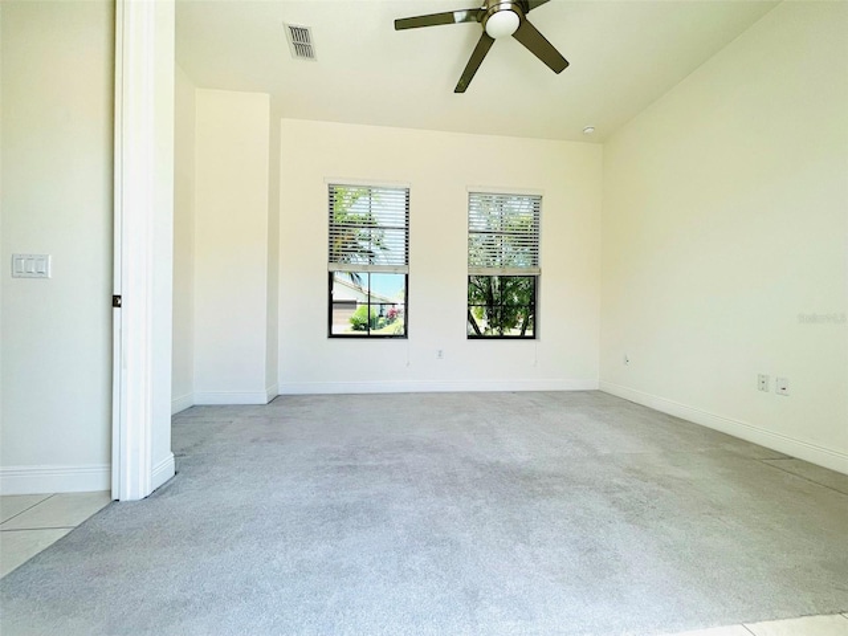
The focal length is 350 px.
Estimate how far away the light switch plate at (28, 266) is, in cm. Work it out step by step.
Endpoints: (11, 266), (50, 266)
Physical span ≈ 18.8 cm
Span in the image = 50 - 11 = 39 px
Distance = focal length × physical span / span in the image = 350 × 18.8 / 39 = 168.7 cm
